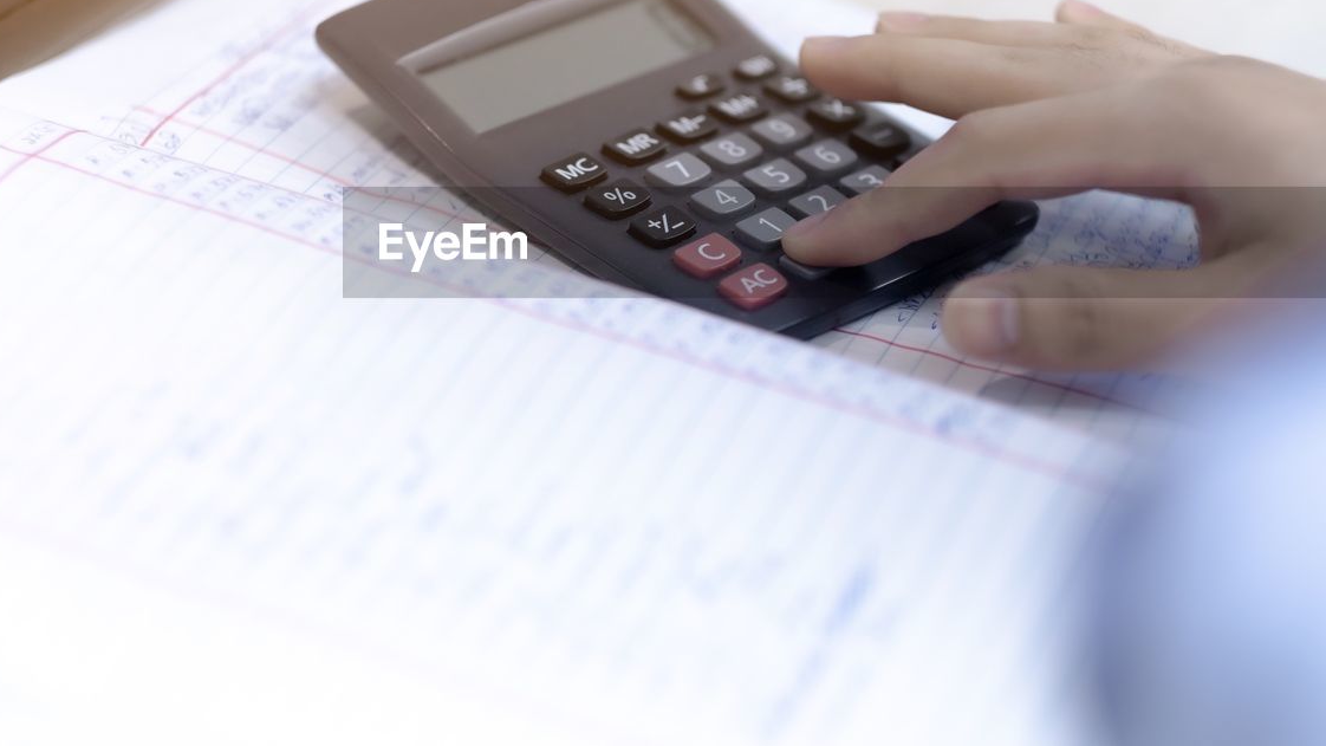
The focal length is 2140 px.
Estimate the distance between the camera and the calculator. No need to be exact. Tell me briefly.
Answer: It's roughly 13 inches from the lens.
